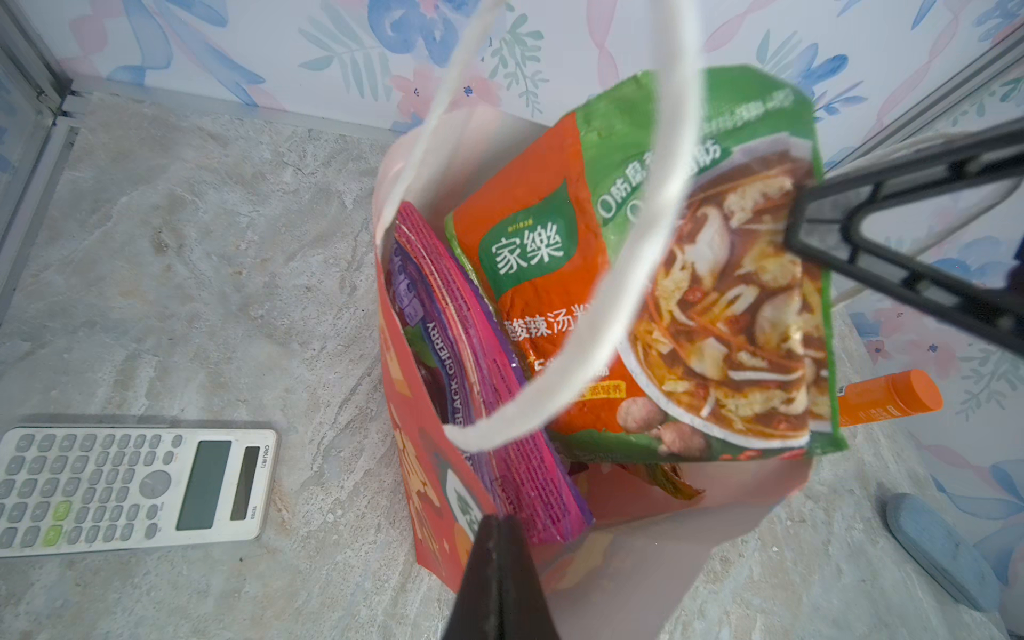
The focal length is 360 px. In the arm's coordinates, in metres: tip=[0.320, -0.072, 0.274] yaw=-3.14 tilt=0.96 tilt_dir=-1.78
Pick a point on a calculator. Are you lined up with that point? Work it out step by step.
Calculator: at (101, 487)
Going straight down, the gripper lands at: (449, 528)
Error right in the image ≈ -0.223 m
Error up in the image ≈ 0.023 m
Image right, in the arm's axes = (cos(yaw), sin(yaw)) = (cos(-3.14), sin(-3.14)) = (-1.000, -0.002)
Image up, in the arm's axes = (-sin(yaw), cos(yaw)) = (0.002, -1.000)
Move = error right × image right + error up × image up = -0.223 × (-1.000, -0.002) + 0.023 × (0.002, -1.000) = (0.223, -0.023) m
Target = tip + move = (0.320, -0.072) + (0.223, -0.023) = (0.543, -0.095) m
Length of the move = √(0.223² + (-0.023)²) = 0.224 m
Lined up (within 0.02 m)? 0.224 ≥ 0.02, so no
